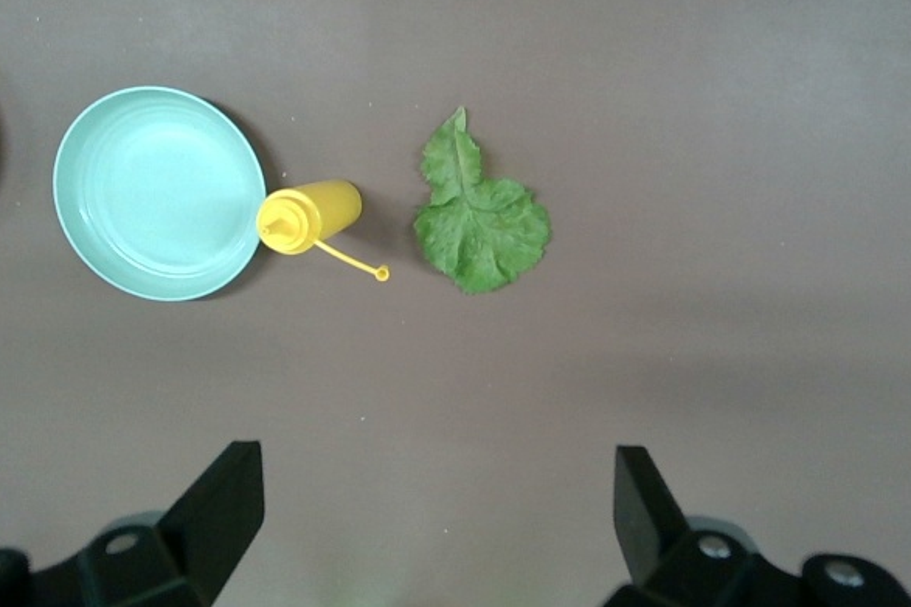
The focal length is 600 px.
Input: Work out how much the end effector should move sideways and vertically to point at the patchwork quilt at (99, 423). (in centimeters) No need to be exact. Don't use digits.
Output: no patchwork quilt visible
Input: The green lettuce leaf at (481, 213) within 30 centimetres of the fingers' ends? Yes or no?
Output: no
Input: Locate the yellow mustard bottle with one point.
Output: (306, 216)
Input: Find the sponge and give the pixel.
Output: no sponge in this image
